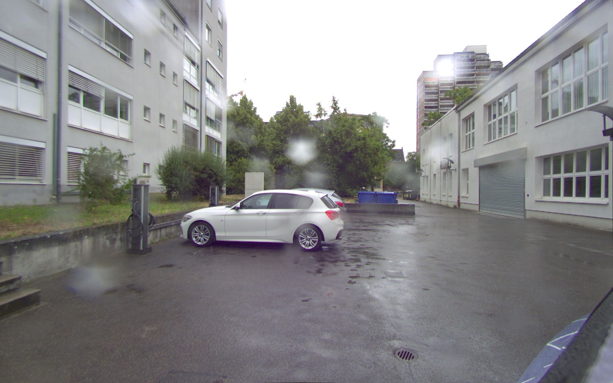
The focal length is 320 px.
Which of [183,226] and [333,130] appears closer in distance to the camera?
[183,226]

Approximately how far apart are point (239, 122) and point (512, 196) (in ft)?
104

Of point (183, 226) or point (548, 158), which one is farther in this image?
point (548, 158)

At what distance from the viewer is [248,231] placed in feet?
25.5

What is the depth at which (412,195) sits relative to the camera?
155 feet

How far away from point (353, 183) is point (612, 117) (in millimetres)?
18091

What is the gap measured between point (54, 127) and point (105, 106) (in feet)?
20.1

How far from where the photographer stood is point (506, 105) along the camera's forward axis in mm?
20301

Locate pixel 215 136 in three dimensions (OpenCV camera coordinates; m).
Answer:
(-7.99, -4.50, 29.01)

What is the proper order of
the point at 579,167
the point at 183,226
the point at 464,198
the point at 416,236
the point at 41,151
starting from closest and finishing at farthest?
the point at 183,226, the point at 416,236, the point at 41,151, the point at 579,167, the point at 464,198

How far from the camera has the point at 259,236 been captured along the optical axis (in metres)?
7.74

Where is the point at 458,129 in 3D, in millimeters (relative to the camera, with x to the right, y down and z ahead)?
(13835, -5013, 28066)

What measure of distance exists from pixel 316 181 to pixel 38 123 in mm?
18712

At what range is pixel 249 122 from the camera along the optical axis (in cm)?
4155

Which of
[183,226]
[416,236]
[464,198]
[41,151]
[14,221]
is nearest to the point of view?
[14,221]

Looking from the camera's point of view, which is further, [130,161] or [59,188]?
[130,161]

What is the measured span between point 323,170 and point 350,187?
3237 mm

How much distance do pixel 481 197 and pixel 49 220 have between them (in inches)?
980

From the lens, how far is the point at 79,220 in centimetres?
690

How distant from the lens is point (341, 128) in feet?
86.4

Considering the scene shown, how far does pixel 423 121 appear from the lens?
5031 cm

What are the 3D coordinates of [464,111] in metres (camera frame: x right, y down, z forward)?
(13.83, -6.25, 27.13)

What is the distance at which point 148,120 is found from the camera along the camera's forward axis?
18119 millimetres
